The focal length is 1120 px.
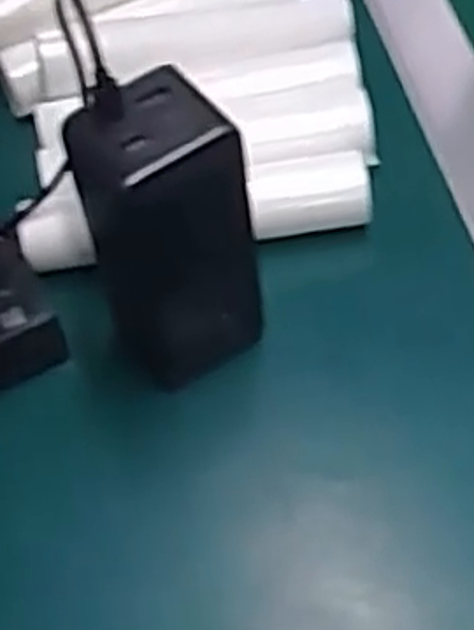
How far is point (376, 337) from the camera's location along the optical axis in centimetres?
51.1

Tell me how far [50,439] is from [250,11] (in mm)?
252

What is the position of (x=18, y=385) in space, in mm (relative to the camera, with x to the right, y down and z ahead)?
(-99, 32, 506)

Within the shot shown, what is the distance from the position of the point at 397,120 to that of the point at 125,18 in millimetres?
155

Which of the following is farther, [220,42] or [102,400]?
[220,42]

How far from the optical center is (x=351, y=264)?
53.6 centimetres

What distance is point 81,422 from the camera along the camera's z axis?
495 mm

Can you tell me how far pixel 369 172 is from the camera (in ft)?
1.768

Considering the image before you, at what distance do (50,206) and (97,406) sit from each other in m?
0.098

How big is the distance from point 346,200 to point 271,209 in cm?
3.5

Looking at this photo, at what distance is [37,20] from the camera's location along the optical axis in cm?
57.2

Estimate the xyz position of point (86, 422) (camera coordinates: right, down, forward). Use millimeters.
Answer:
(-66, 47, 494)

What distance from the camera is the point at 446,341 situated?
0.496 meters

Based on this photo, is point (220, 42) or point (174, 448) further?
point (220, 42)

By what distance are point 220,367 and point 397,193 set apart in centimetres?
12.9

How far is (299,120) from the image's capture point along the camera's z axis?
0.562m

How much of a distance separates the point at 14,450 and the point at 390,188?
220 millimetres

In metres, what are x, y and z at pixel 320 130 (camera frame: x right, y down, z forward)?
(0.041, -0.090, 0.556)

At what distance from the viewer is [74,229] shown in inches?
20.50

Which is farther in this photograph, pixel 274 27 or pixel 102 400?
pixel 274 27

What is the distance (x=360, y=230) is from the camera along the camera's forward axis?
53.7cm
